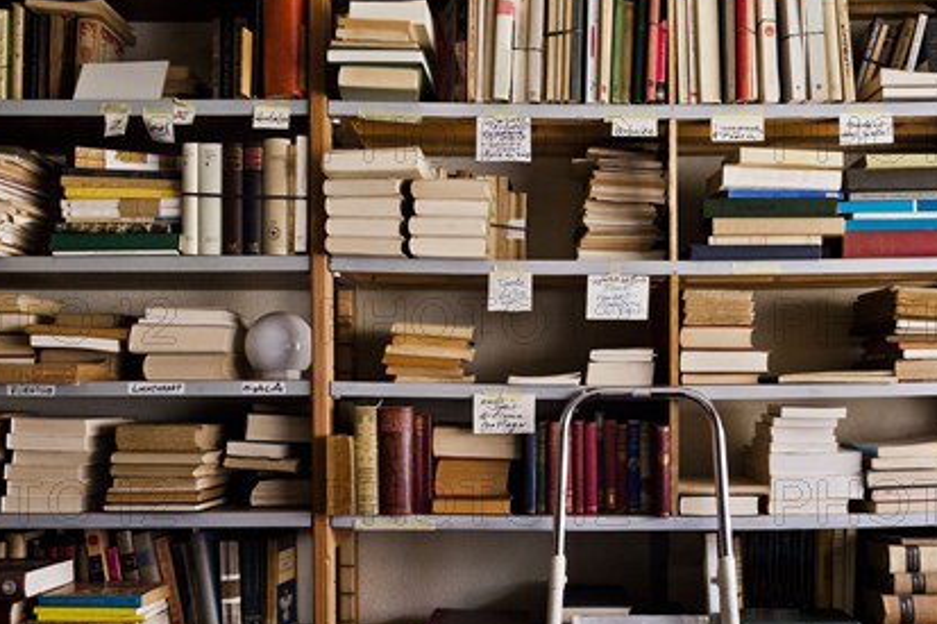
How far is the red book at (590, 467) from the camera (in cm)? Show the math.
Edges: (591, 420), (591, 514)
Real span ~ 22.2 cm
Span in the image = 514 - 420 = 94 px
Focal length ~ 890 px
Distance = focal length * real span / span in the image = 890 * 22.2 / 94 = 210.2 cm
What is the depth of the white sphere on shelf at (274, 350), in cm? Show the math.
Edges: (278, 310), (278, 380)
Real span ~ 16.7 cm
Span in the image = 380 - 310 = 70 px
Distance = focal length * real span / span in the image = 890 * 16.7 / 70 = 212.3 cm
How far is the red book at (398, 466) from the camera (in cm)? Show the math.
Edges: (395, 405), (395, 515)
Real span ~ 25.9 cm
Span in the image = 515 - 405 = 110 px
Distance = focal length * real span / span in the image = 890 * 25.9 / 110 = 209.6 cm
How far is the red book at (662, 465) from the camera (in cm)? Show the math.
Edges: (662, 424), (664, 516)
Real span ~ 21.5 cm
Span in the image = sqrt((664 - 662)**2 + (516 - 424)**2) = 92 px
Distance = focal length * real span / span in the image = 890 * 21.5 / 92 = 208.0 cm
